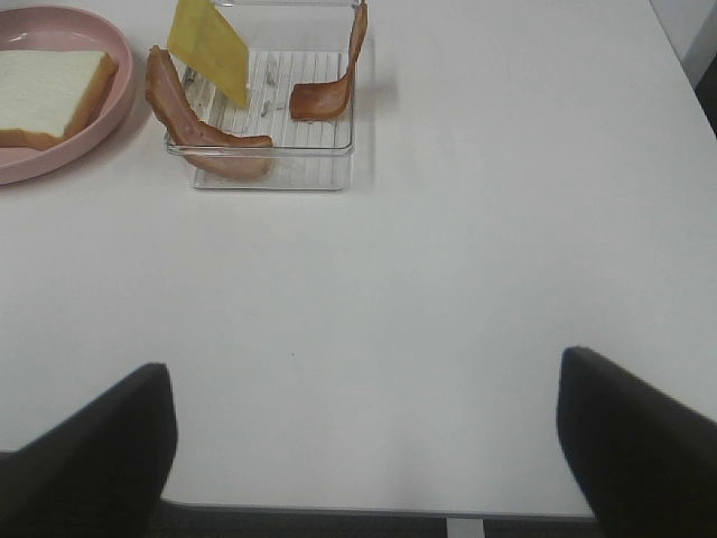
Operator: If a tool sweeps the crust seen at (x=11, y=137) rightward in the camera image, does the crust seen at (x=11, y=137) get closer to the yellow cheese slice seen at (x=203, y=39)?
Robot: yes
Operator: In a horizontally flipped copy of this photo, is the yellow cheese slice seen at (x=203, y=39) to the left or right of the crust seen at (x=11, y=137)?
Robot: left
